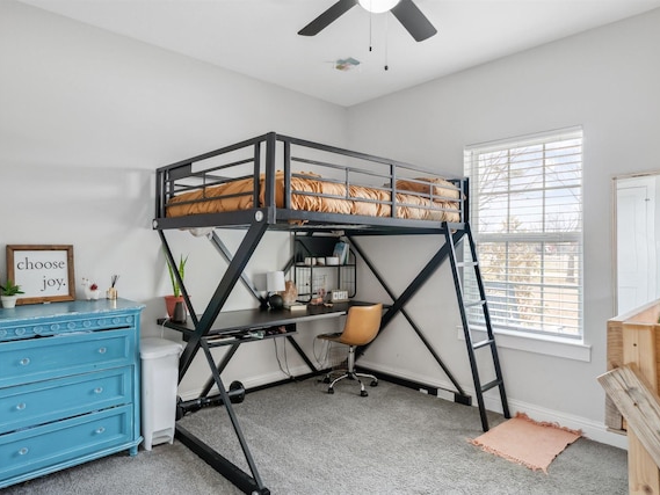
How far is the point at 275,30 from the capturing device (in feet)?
9.48

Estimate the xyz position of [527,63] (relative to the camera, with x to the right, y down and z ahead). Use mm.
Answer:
(1458, -1366, 3162)

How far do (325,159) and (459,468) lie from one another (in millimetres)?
2947

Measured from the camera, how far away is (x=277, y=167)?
13.0ft

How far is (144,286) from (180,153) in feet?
3.44

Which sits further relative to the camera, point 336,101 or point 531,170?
point 336,101

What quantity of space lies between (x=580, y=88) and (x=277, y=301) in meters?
2.73

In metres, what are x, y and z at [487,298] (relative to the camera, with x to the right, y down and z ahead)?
(1.28, 0.41, 3.46)

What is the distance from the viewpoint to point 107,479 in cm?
225

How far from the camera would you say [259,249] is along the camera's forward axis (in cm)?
371

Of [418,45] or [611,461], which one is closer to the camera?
[611,461]

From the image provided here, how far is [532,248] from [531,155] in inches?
27.3

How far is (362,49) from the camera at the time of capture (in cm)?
317

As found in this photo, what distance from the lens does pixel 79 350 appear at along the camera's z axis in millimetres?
2307

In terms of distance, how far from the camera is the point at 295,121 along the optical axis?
4.02 metres

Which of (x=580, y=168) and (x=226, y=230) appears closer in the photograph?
(x=580, y=168)

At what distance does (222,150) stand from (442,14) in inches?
64.0

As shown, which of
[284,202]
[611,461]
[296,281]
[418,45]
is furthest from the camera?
[296,281]

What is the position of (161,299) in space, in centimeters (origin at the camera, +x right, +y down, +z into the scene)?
(-126, 39, 315)

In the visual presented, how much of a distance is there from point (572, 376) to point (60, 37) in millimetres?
4072

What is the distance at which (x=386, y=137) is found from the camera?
162 inches

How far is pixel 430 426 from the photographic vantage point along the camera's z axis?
3025 mm

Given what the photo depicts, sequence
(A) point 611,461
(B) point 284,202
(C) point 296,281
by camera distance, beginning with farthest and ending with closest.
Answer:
(C) point 296,281 → (A) point 611,461 → (B) point 284,202
